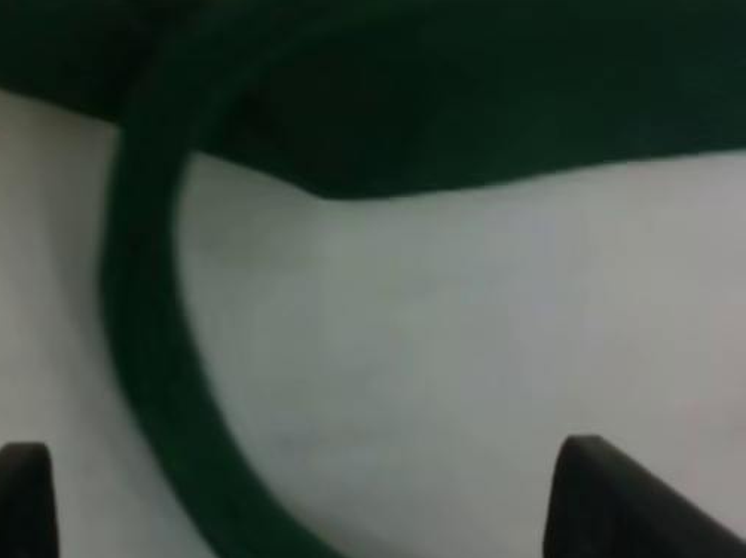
| the green handle strap at (400,61) separation from fingertips (meters) | 0.082 |
